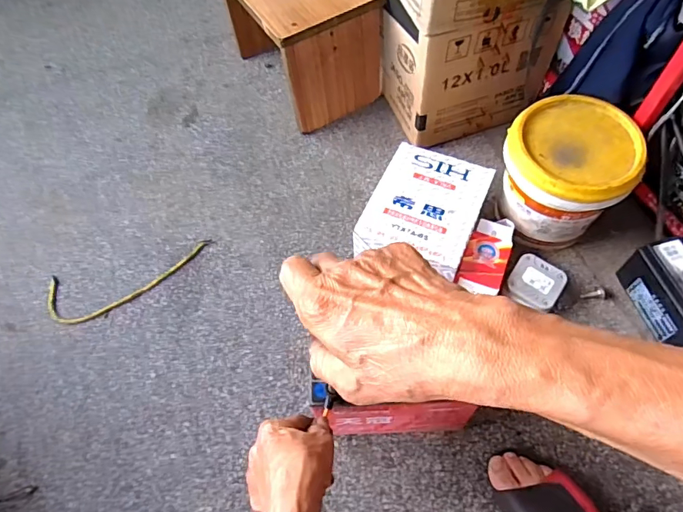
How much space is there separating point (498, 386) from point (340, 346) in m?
0.080

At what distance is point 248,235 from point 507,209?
42.1 cm

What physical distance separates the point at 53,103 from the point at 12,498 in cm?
76.5

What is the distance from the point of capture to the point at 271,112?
0.935 metres

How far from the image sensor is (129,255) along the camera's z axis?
783 millimetres

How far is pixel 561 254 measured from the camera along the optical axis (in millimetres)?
740

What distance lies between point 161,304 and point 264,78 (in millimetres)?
524

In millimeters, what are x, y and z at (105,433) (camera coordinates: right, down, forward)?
(-323, 243, 644)

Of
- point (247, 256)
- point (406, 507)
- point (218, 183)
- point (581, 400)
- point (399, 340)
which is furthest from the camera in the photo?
point (218, 183)

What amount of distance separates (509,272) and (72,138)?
2.831 feet

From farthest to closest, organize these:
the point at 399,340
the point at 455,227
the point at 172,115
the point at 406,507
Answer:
the point at 172,115 → the point at 455,227 → the point at 406,507 → the point at 399,340

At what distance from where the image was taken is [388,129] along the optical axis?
0.889 metres

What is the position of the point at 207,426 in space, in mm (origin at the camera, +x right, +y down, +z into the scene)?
(-183, 232, 641)

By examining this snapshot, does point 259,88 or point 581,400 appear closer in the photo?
point 581,400

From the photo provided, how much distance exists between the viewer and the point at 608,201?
2.035 ft

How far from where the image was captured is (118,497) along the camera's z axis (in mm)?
600

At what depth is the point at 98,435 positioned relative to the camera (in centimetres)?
64.3

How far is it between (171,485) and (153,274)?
0.320 m

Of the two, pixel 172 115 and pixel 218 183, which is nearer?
pixel 218 183

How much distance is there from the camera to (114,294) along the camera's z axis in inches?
29.26

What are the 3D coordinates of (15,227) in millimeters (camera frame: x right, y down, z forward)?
(-573, -49, 826)

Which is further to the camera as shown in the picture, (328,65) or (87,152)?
(87,152)

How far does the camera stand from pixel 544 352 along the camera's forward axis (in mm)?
198
